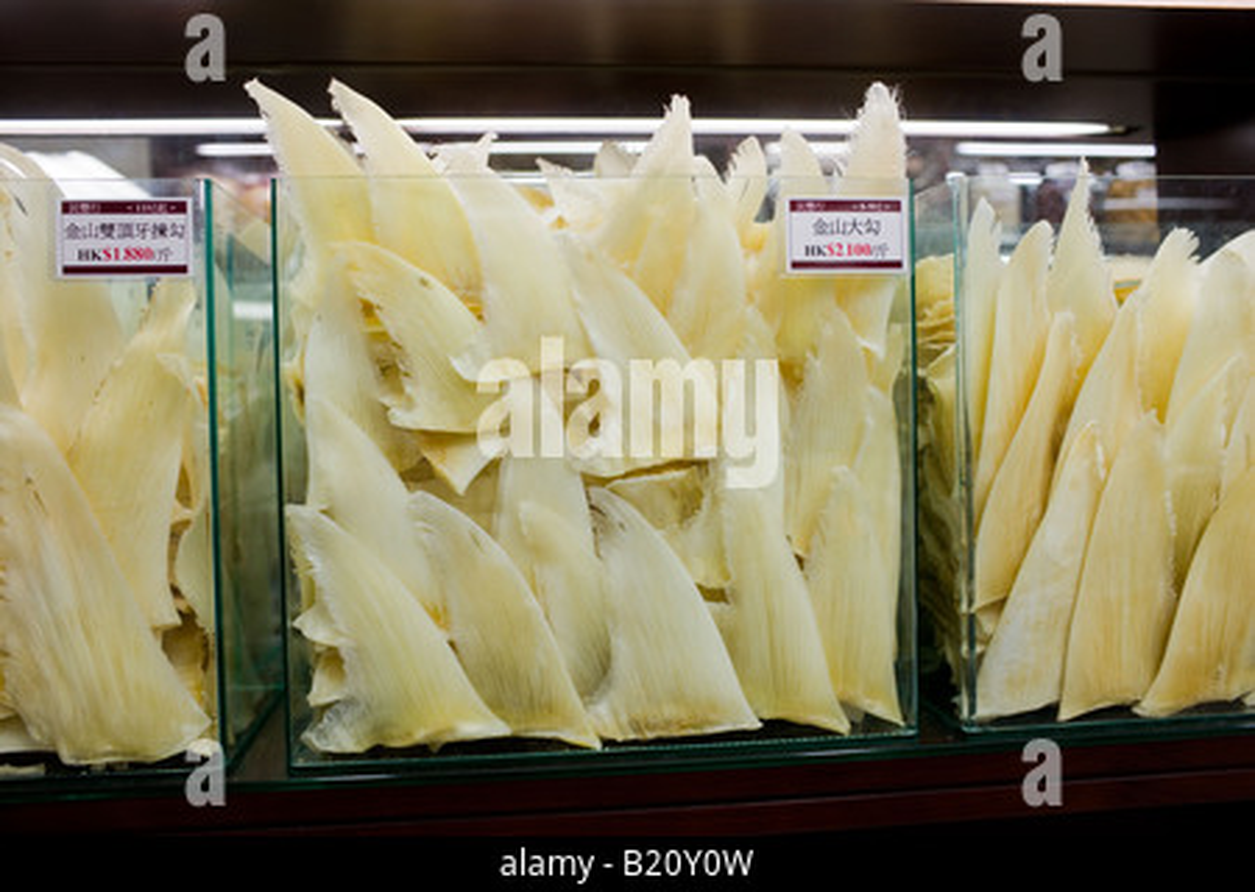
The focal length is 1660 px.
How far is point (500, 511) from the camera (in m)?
1.094
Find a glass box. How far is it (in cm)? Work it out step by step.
Position in the image: (587, 475)
Opposite edges: (285, 374), (910, 581)
Size in the image = √((910 - 285)² + (581 - 374)²) = 658 px
Real size ≈ 43.6 cm
Distance from the camera = focal length · real size / size in the image = 1660 · 43.6 / 658 = 110.0 cm
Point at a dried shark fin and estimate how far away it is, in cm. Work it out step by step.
Position in the image: (1044, 592)
Opposite edges: (1005, 714), (1094, 427)
Size in the image = √((1094 - 1005)² + (714 - 427)²) = 300 px
Real size ≈ 20.8 cm
Distance from the camera = focal length · real size / size in the image = 1660 · 20.8 / 300 = 115.1 cm
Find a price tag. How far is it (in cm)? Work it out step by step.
Position in the image: (124, 238)
Opposite edges: (57, 241), (191, 235)
Size in the image = √((191 - 57)² + (241 - 235)²) = 134 px
Real size ≈ 8.8 cm
Distance from the camera = focal length · real size / size in the image = 1660 · 8.8 / 134 = 109.0 cm
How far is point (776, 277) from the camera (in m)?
1.131
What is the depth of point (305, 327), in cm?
110.7
